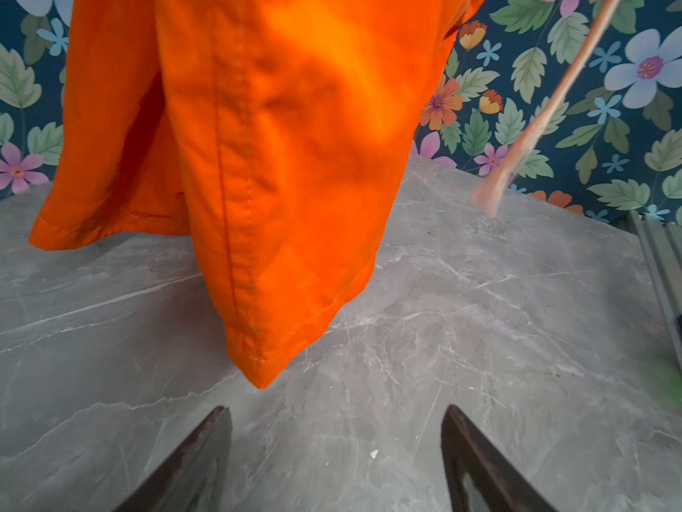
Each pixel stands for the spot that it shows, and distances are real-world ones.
### How much is the distance from the point at (56, 455) to the point at (567, 42)? Roughly is fine.
I'd say 69 centimeters.

### Give me the depth of the point at (75, 257). Roughly is fine.
Maybe 29 centimeters.

### Of the point at (56, 455) and the point at (270, 314), which lies nearer to the camera?
The point at (270, 314) sits closer.

### More than 21 centimeters between the camera and the point at (567, 42)? Answer yes or no.
yes

### Tell me the distance from the viewpoint to the point at (82, 390). Roughly is fine.
I'd estimate 21 centimeters.

### Is the separation between the point at (525, 34) and the camera under 33 centimeters? Answer yes or no.
no

### Estimate depth: the point at (575, 381). Roughly is fine.
Close to 26 centimeters.

